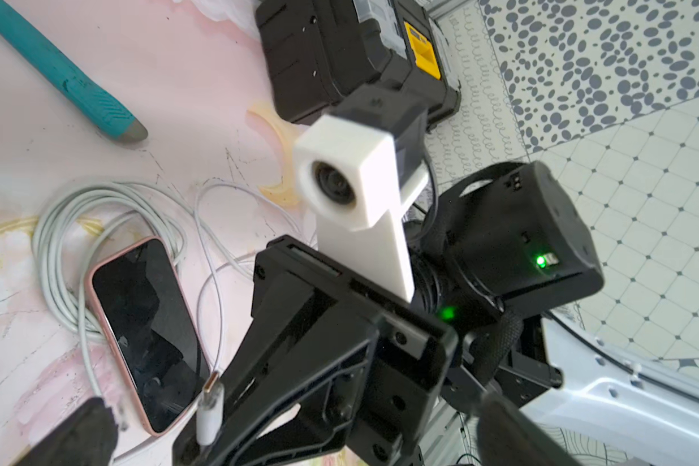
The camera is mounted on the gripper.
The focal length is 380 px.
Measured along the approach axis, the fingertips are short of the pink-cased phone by 17 centimetres.
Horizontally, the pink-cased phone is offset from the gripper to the left.
